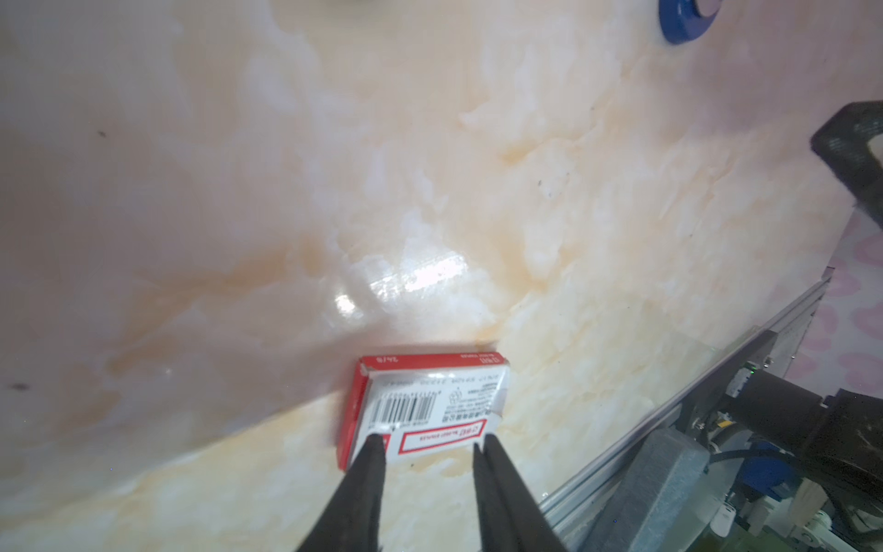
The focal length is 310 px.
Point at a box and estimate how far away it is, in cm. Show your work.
Position in the image: (430, 401)
Endpoints: (421, 355), (424, 454)
Size in the image = sqrt((424 - 421)**2 + (454 - 355)**2) = 99 px
Physical size ~ 4.0 cm
Distance from the camera = focal length * physical size / size in the image = 310 * 4.0 / 99 = 12.5 cm
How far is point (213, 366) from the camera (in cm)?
8.8
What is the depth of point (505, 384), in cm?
14.0
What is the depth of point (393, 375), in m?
0.108
